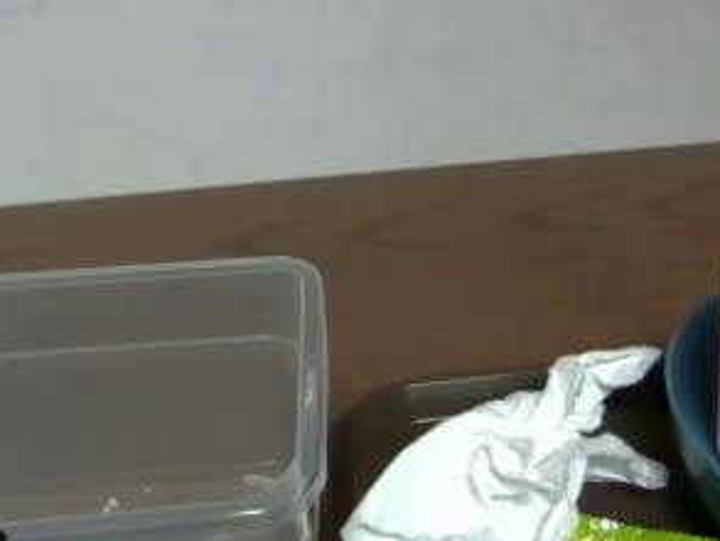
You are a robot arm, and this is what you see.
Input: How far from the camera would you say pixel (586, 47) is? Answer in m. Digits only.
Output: 0.590
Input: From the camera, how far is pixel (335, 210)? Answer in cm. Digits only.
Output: 57.0
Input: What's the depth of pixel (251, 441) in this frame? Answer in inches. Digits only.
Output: 13.2
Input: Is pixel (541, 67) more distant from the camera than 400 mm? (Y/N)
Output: Y
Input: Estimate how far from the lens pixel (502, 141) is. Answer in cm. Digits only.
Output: 62.1
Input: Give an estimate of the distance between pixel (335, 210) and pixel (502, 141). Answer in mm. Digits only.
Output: 150
